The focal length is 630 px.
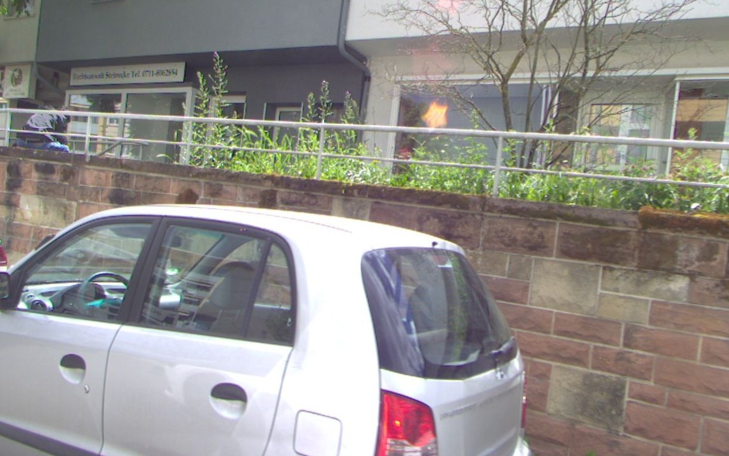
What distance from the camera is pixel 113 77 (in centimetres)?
1450

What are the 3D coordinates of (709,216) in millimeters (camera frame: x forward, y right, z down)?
(3928, 2175, -71)

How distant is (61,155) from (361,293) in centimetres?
556

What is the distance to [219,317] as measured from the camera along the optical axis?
411cm

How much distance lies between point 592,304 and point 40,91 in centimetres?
1676

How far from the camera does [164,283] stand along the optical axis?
273cm

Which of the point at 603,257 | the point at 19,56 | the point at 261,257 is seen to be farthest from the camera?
the point at 19,56

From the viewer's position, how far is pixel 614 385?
3733 millimetres

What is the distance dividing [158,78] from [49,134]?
7064 millimetres

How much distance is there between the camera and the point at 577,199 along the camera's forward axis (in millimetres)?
4229

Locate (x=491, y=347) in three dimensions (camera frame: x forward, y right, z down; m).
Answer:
(3.22, 0.66, 0.60)

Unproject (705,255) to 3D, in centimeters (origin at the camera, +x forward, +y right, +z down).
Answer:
(354, 195, 15)

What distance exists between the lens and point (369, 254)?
227 centimetres

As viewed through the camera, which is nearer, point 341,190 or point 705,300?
point 705,300

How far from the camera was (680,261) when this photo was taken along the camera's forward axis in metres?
3.59

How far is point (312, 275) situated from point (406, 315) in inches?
18.2

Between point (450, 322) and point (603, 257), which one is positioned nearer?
point (450, 322)

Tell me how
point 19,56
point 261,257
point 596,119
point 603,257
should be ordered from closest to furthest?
point 261,257 → point 603,257 → point 596,119 → point 19,56

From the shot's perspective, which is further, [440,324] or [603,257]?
[603,257]

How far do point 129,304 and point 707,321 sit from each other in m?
3.30

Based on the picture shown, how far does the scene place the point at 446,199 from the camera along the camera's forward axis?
433 cm

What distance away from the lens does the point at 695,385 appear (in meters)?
3.51

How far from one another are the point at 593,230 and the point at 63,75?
52.1 ft
